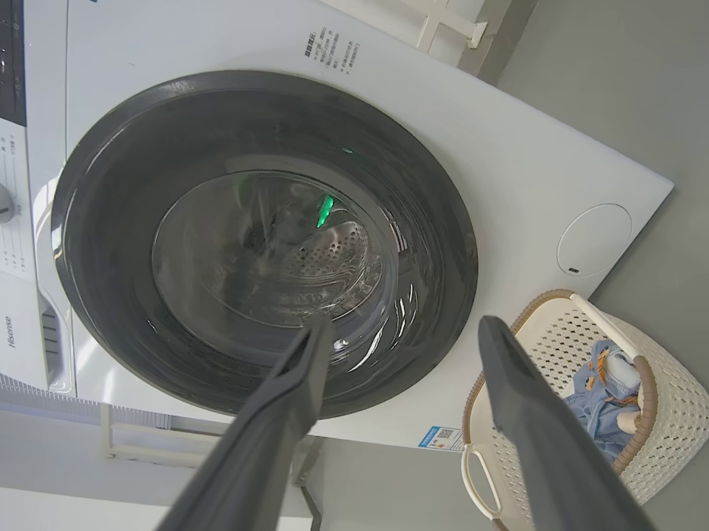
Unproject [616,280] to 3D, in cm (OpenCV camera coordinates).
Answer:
(37.2, 2.2, 50.5)

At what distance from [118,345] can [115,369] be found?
0.302 ft

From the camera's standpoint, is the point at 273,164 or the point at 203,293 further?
the point at 203,293

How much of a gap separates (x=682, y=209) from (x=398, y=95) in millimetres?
391

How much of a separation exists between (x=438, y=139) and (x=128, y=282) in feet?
1.250

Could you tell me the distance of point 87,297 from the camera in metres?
0.438

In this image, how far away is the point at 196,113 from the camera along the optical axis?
34.9 cm

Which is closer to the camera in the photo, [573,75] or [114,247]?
[114,247]

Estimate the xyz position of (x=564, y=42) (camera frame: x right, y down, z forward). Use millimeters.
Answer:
(463, -497, 789)

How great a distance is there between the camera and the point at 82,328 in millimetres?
505

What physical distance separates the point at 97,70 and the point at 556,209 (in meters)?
0.492

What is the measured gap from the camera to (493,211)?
0.435 metres

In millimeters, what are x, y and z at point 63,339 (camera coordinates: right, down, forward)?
(-375, 96, 514)

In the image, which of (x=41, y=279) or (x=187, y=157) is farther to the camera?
(x=41, y=279)

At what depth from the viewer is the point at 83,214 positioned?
397 mm

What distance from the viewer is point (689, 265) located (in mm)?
410

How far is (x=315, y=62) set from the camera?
1.145 ft

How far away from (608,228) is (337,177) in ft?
1.155

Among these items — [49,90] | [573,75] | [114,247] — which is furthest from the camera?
[573,75]

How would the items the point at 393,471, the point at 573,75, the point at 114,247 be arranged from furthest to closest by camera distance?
the point at 393,471 → the point at 573,75 → the point at 114,247

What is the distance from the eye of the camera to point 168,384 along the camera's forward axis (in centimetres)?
51.4

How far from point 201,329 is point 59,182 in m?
0.231

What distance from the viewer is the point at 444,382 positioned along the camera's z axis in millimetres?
586
